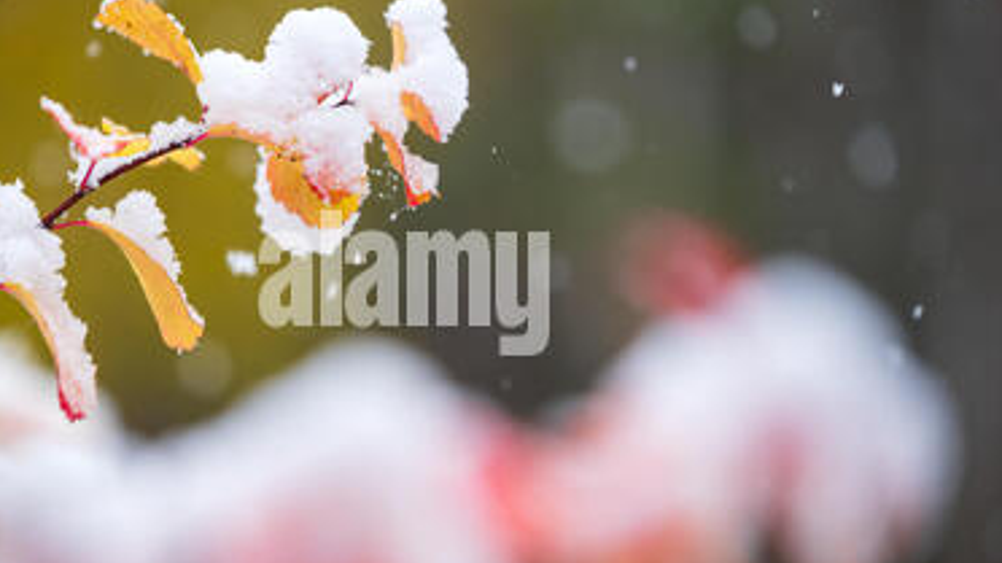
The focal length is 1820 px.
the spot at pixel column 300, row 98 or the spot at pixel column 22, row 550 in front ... The spot at pixel column 300, row 98.
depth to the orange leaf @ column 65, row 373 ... 15.7 inches.
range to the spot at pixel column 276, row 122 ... 16.4 inches.
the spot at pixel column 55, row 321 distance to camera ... 15.9 inches.
